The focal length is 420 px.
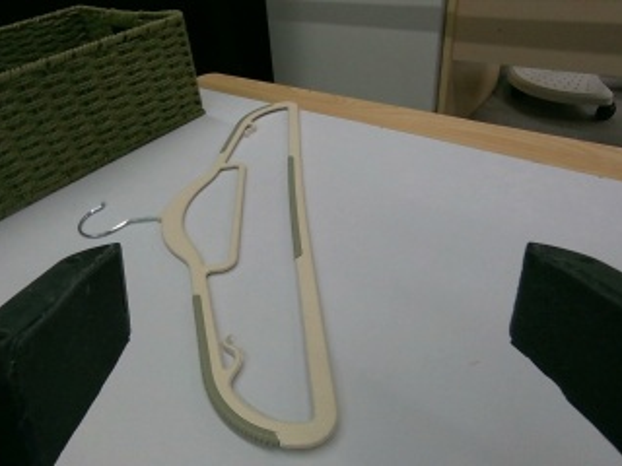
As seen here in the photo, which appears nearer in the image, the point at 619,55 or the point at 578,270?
the point at 578,270

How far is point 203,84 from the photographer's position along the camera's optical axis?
66.2 centimetres

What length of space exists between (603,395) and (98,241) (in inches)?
14.11

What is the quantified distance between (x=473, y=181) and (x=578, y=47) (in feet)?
3.721

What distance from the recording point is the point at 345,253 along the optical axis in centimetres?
31.3

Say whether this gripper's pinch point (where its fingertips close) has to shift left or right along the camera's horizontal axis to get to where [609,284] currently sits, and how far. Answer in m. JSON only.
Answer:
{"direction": "right", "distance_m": 0.050}

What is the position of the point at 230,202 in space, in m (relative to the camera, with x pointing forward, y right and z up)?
(0.376, -0.073, 0.027)

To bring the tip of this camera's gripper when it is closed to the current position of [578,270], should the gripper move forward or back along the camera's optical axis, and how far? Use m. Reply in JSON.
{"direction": "back", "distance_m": 0.032}

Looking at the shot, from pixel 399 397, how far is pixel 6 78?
1.331ft

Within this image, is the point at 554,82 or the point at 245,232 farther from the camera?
the point at 554,82

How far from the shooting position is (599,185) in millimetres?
346

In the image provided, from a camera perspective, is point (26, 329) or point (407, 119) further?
point (407, 119)

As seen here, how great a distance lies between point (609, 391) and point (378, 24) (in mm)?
1573

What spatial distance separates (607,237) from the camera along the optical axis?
0.301 metres

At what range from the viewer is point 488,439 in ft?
0.670

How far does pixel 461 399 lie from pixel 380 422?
0.044 metres

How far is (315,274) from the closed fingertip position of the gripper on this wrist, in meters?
0.186

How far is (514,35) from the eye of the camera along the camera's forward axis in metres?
1.282

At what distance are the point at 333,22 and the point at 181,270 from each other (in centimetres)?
145.7

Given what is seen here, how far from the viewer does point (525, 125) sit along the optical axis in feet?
5.471

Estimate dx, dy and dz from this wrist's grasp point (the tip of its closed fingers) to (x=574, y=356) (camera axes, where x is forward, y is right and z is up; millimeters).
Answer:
(-32, 47, -16)

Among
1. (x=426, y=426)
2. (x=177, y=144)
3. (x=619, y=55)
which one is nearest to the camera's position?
(x=426, y=426)

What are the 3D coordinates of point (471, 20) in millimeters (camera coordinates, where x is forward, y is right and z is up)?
(1321, 488, 651)

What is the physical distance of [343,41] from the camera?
5.086 ft

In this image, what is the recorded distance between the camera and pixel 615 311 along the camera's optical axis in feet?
0.235

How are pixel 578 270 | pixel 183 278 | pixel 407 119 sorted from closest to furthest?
pixel 578 270
pixel 183 278
pixel 407 119

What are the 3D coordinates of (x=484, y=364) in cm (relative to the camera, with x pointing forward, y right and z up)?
(23.5, 9.4, -7.1)
